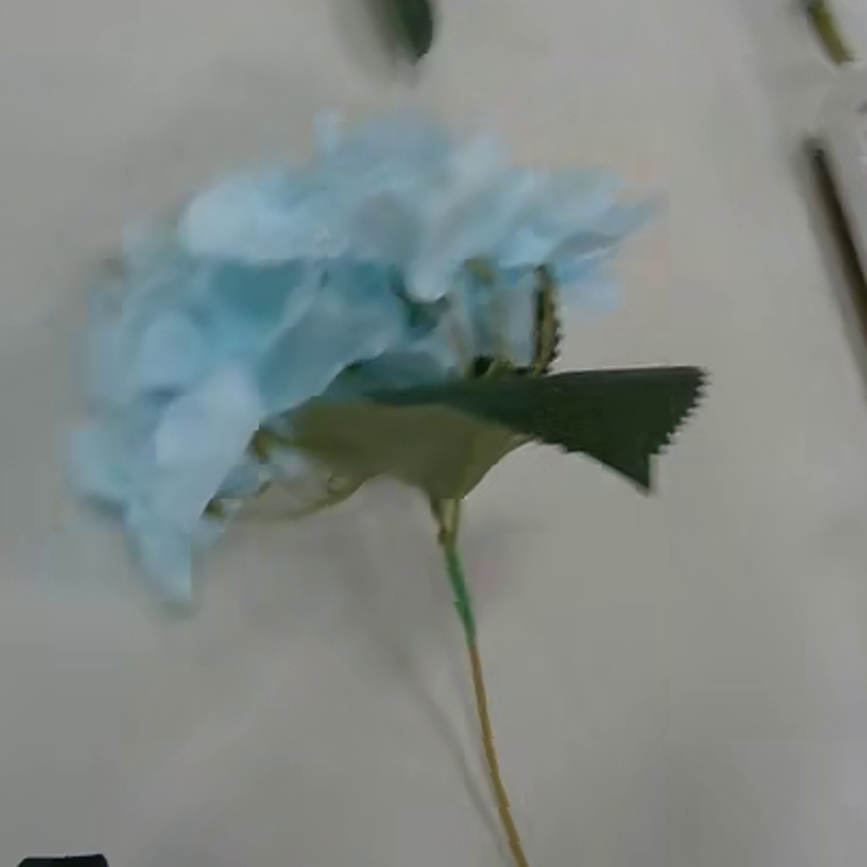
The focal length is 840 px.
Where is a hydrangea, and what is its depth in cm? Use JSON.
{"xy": [386, 253], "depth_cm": 18.8}
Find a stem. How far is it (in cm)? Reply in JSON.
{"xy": [446, 519], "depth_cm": 27.3}
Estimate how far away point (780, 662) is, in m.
0.447
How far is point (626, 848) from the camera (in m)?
0.325
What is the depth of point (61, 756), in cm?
18.6
